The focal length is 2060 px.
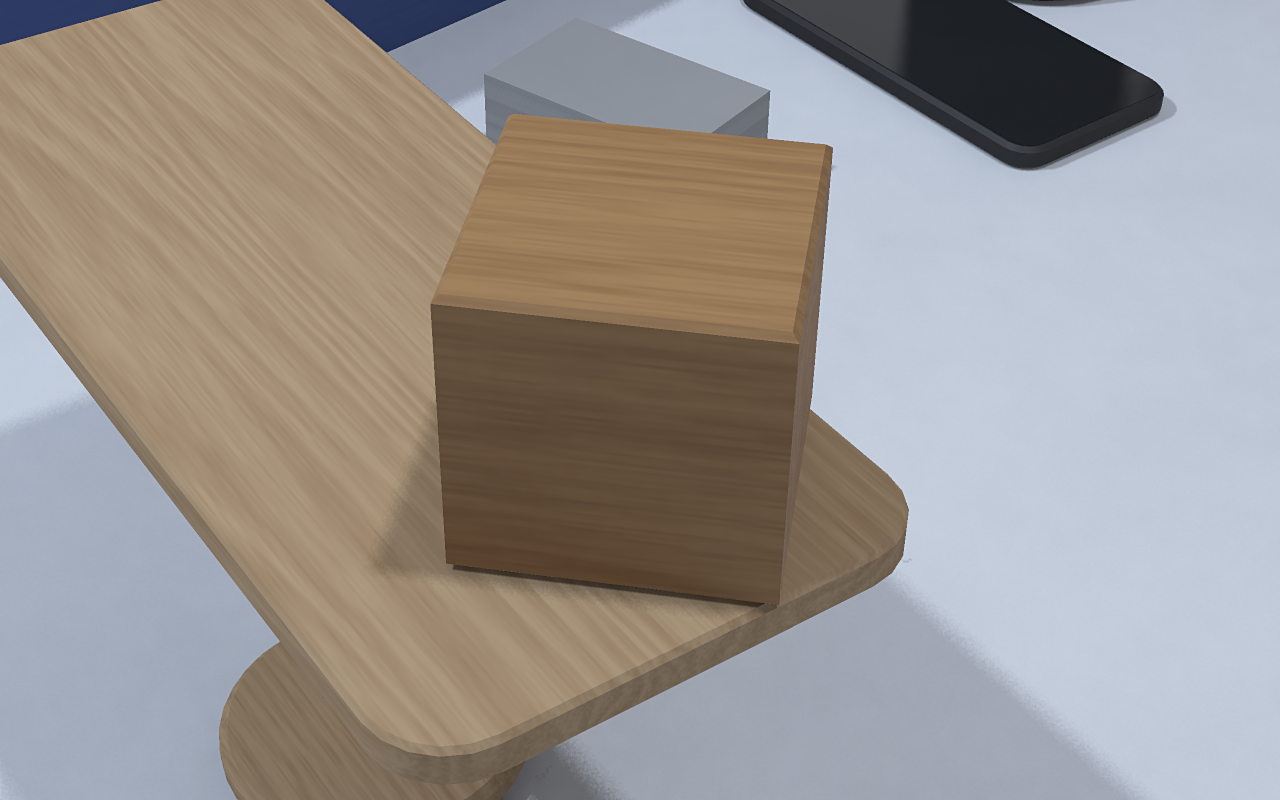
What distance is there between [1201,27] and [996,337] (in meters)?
0.208

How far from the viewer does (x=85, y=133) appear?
1.365 feet

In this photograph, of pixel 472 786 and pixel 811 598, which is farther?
pixel 472 786

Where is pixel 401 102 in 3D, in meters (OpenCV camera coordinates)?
(-0.050, -0.062, 0.427)

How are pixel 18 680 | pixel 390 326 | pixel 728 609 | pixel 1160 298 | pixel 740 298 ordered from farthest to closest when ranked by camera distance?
pixel 1160 298, pixel 18 680, pixel 390 326, pixel 728 609, pixel 740 298

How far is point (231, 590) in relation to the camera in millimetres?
495

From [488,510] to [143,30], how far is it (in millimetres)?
192

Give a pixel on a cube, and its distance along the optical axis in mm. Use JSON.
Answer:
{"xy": [631, 356], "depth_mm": 286}

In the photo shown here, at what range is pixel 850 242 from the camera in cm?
61.5

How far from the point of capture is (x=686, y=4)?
731 millimetres

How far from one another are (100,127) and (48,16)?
197 millimetres

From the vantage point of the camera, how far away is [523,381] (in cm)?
29.2

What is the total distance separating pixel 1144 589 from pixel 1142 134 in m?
0.216

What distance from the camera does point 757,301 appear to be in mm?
286

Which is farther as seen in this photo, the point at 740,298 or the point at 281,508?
the point at 281,508

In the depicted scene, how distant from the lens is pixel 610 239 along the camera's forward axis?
0.297m

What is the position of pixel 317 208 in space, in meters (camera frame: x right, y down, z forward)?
(-0.062, -0.037, 0.396)

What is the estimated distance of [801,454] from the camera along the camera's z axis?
333 mm
